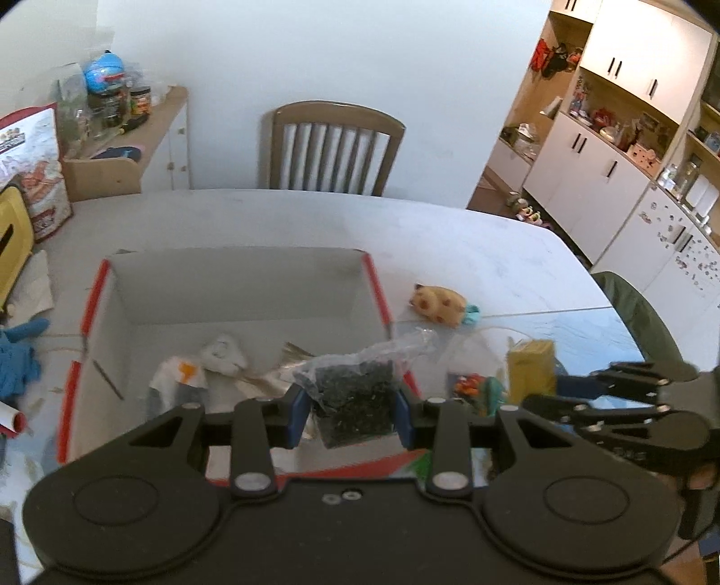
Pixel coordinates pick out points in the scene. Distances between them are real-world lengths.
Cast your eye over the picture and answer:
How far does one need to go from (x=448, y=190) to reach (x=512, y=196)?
1.431 m

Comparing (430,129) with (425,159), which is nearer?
(430,129)

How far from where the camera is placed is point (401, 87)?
3.384ft

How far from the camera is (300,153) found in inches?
41.78

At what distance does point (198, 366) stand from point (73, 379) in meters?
0.135

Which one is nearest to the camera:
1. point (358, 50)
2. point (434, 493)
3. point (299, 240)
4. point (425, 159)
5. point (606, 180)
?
point (434, 493)

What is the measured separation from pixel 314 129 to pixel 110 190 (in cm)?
72.7

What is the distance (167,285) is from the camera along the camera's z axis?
316 mm

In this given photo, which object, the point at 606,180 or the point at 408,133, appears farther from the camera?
the point at 606,180

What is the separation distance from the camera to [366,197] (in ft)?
2.054

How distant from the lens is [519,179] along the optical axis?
2.547 m

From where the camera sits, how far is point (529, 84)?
2.269 metres

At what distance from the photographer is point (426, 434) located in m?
0.098

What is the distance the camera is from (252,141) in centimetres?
107.7

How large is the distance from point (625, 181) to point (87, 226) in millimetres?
2624

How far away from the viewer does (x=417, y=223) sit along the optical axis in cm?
61.1

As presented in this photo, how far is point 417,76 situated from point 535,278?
899 millimetres

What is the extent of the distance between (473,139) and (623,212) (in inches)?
52.11

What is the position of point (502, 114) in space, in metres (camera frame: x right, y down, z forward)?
(0.650, -0.836, 1.181)

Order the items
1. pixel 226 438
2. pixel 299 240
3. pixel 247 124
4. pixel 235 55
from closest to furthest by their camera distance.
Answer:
1. pixel 226 438
2. pixel 299 240
3. pixel 235 55
4. pixel 247 124

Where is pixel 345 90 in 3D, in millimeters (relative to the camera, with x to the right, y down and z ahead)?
(-28, -760, 1007)

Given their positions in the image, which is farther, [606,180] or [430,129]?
[606,180]

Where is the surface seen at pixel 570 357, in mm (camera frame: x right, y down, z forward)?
(366, 85, 477)
